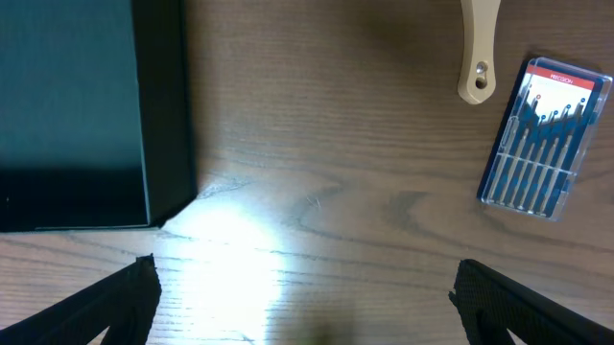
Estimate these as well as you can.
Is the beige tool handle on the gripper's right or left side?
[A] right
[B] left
A
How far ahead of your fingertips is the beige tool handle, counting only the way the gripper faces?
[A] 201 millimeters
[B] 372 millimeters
A
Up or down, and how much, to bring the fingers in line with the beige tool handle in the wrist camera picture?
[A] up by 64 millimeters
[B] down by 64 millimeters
A
